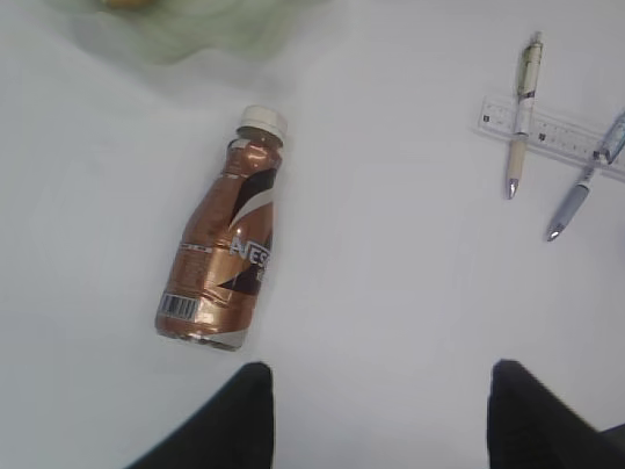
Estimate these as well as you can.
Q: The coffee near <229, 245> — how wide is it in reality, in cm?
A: Something like 5.3 cm.
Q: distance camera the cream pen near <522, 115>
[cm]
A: Its depth is about 47.1 cm.
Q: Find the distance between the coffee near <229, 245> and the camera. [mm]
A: Approximately 356 mm.
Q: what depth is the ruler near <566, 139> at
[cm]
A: 47.8 cm from the camera.
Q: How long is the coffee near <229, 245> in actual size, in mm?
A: Around 156 mm long.
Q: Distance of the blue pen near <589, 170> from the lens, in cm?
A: 48.3 cm, roughly.
